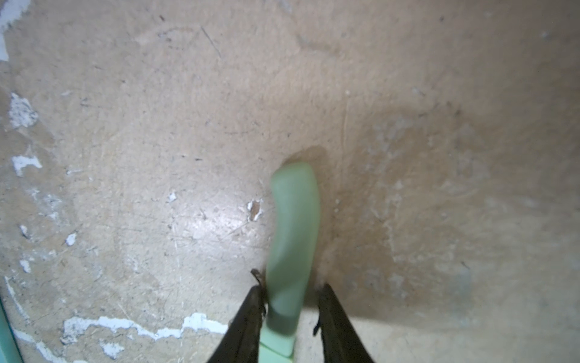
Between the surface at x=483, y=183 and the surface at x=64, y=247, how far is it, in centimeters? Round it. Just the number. 20
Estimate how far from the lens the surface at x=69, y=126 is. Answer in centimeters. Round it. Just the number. 9
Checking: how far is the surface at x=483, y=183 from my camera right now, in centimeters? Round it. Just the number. 8
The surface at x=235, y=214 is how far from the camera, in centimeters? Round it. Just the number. 9
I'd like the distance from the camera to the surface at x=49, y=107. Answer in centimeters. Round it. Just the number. 9
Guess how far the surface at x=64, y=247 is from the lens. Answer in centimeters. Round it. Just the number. 11
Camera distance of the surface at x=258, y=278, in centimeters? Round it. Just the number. 10
